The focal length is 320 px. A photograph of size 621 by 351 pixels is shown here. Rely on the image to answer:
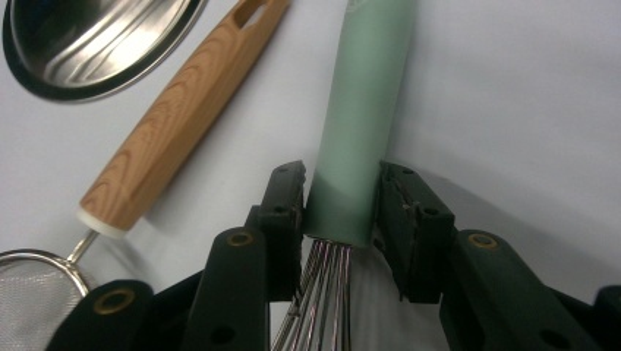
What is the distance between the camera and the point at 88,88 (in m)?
0.164

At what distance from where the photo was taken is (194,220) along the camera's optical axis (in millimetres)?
134

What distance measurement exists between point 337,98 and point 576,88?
0.082m

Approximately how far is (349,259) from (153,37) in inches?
5.77

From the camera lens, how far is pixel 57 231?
0.153m

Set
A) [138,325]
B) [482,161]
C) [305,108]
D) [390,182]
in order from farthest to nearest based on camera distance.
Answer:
[305,108], [482,161], [390,182], [138,325]

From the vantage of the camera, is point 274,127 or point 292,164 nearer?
point 292,164

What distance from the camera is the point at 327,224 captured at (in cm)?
8.9

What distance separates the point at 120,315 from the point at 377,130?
0.074 meters

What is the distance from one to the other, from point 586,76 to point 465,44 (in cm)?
4.0

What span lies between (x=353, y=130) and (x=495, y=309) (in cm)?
5.5

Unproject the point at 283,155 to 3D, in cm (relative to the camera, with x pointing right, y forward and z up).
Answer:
(-1.1, 13.0, 0.8)

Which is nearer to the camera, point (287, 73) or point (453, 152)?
point (453, 152)

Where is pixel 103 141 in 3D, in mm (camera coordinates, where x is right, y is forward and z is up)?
(-103, 158, 17)

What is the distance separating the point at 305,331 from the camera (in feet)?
0.298

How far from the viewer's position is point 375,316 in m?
0.107

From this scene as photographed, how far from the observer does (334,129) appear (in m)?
0.093

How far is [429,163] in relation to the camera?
11.4cm

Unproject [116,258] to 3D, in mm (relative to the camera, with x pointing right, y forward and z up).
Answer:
(-86, 141, -37)

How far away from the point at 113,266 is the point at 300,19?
13.8 cm

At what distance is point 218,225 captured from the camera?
0.131m

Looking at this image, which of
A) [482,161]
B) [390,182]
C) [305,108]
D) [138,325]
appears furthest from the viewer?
[305,108]
